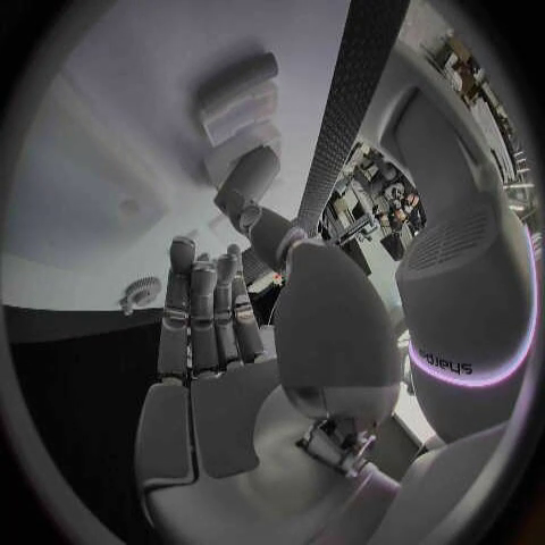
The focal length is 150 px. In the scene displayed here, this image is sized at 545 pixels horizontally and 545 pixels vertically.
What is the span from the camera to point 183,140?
0.086 metres

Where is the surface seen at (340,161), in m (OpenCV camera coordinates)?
(0.136, -0.168, 0.242)

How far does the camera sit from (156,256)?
0.168 m

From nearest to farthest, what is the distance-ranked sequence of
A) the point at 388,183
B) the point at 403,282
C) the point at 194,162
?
1. the point at 194,162
2. the point at 403,282
3. the point at 388,183

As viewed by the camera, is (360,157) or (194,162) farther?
(360,157)

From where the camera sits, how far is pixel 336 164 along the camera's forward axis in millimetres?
243

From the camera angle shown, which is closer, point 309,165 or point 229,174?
point 229,174

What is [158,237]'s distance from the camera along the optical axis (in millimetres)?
148

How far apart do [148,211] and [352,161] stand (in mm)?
2276

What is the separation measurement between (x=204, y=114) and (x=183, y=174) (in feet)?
0.171

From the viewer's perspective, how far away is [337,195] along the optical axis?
120.8 centimetres

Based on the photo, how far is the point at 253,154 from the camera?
11.2cm

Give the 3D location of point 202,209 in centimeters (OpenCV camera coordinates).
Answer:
(-7.6, -5.7, 16.0)

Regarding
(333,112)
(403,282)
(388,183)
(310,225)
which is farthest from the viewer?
(388,183)

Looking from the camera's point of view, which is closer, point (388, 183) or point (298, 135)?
point (298, 135)

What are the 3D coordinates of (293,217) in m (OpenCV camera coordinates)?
(0.058, -0.100, 0.339)

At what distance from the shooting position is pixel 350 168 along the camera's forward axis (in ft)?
5.735

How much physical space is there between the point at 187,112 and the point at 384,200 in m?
2.520

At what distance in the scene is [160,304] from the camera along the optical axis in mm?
299

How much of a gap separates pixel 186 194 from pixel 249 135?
75 millimetres

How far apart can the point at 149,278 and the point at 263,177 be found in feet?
0.678

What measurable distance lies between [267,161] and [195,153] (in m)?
0.060

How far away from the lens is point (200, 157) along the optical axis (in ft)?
0.349
